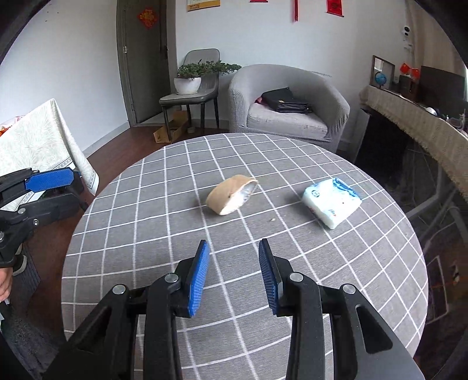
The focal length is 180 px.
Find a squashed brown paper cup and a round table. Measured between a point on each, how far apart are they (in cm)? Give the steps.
Squashed brown paper cup: pixel (232, 198), depth: about 18.2 cm
Round table: pixel (146, 222), depth: about 18.7 cm
Difference across the image: about 10.2 cm
Depth difference = 18.7 - 18.2 = 0.5 cm
Straight-line distance = sqrt(difference across the image^2 + depth difference^2) = sqrt(10.2^2 + 0.5^2) = 10.2 cm
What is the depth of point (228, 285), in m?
0.138
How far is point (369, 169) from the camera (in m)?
1.172
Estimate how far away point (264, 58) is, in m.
1.129
